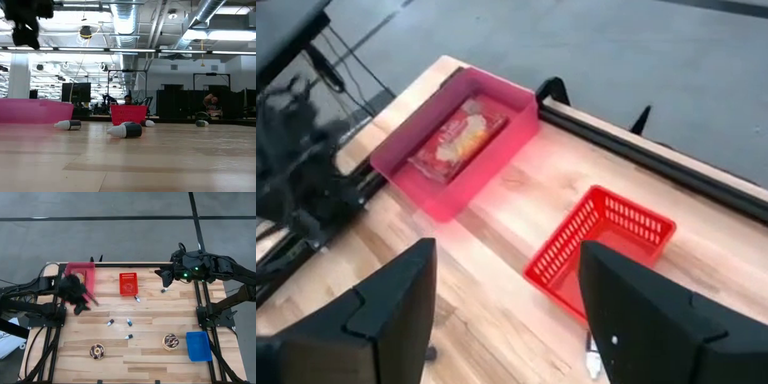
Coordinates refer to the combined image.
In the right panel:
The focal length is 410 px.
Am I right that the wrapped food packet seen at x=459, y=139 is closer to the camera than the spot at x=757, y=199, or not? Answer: No
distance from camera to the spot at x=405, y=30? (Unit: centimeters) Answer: 288 centimeters
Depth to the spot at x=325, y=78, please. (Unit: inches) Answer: 62 inches
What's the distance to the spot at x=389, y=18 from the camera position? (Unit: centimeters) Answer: 307 centimeters
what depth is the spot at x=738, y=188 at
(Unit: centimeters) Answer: 53 centimeters
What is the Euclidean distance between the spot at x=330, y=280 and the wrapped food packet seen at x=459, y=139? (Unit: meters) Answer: 0.33 meters
